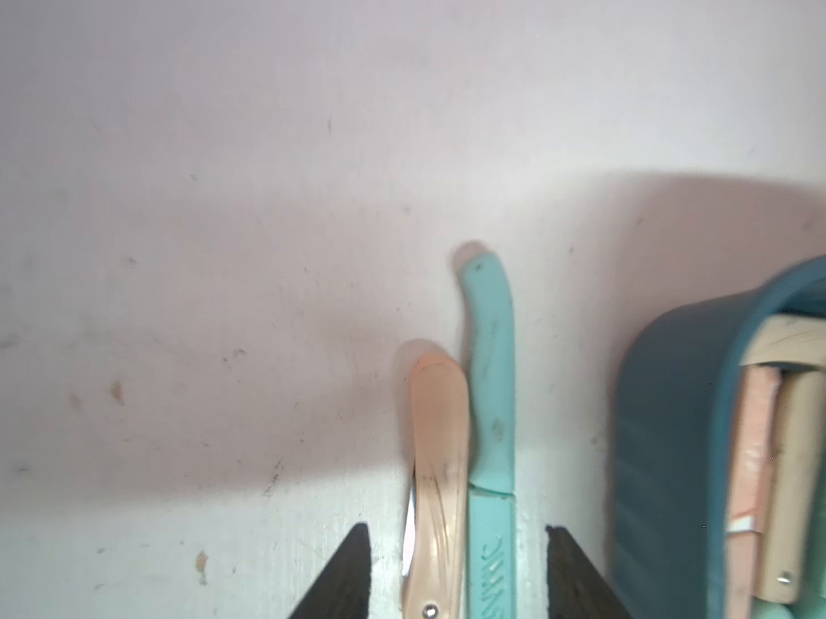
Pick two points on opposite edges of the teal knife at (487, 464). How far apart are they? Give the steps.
True span ~ 1.7 cm
Opposite edges: (471, 465), (514, 464)
Span in pixels = sqrt((514 - 471)**2 + (465 - 464)**2) = 43 px
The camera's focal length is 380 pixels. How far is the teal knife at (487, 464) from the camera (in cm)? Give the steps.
Distance from the camera = focal length * true span / span in pixels = 380 * 1.7 / 43 = 15.0 cm
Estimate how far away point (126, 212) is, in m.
0.13
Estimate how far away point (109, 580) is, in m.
0.13
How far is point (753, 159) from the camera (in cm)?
18.0
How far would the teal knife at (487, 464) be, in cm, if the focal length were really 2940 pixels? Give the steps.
Distance from the camera = focal length * true span / span in pixels = 2940 * 1.7 / 43 = 116.2 cm
